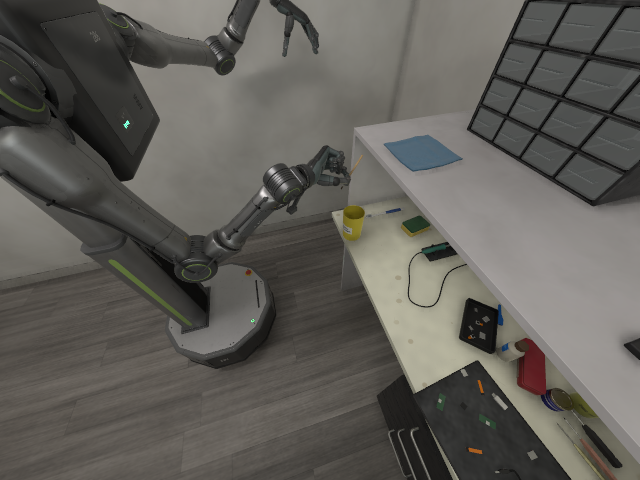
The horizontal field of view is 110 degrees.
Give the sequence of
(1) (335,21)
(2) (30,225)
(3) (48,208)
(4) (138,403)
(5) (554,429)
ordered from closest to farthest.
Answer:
(5) (554,429) → (3) (48,208) → (1) (335,21) → (4) (138,403) → (2) (30,225)

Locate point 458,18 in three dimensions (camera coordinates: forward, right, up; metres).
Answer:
(0.945, 0.579, 0.927)

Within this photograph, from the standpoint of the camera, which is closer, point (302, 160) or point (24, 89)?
point (24, 89)

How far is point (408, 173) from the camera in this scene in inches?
23.10

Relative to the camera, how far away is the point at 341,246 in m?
1.89

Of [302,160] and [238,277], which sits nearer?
[238,277]

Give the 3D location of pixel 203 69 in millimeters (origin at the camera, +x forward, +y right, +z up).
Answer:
(1114, -575, 841)

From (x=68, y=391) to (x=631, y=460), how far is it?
88.25 inches

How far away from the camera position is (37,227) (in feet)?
4.77

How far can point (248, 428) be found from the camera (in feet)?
3.72

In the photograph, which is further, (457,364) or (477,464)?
(457,364)

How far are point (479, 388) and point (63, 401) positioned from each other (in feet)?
6.51

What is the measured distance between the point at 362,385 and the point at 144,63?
1666mm

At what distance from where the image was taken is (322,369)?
1.30 meters

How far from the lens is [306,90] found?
1302 mm

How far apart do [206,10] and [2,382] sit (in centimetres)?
227.5

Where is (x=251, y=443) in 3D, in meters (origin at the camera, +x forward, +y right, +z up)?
(1.098, -0.333, -0.989)

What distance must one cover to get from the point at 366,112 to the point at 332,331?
56.73 inches

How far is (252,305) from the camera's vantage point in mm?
1289

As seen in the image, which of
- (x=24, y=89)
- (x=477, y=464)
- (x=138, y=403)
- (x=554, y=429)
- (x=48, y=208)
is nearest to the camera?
(x=24, y=89)

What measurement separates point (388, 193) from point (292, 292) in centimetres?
97.9

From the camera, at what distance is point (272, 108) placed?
1322 mm

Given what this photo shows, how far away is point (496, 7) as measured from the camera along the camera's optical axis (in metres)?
0.80
